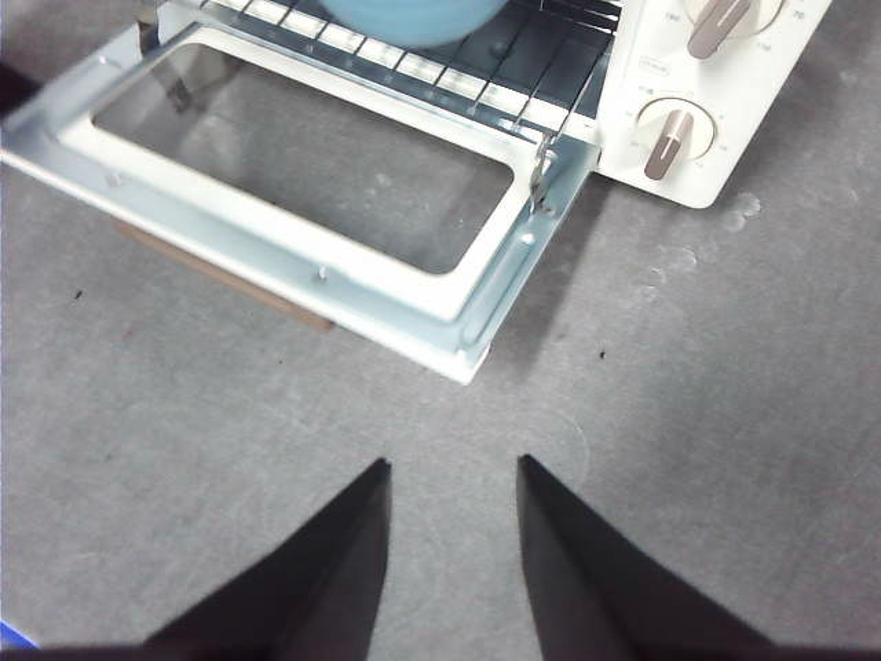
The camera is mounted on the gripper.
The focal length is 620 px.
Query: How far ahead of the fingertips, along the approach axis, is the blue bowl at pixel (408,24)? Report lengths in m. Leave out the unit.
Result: 0.213
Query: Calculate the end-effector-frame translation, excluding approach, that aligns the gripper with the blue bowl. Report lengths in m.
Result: left: 0.020 and up: 0.099
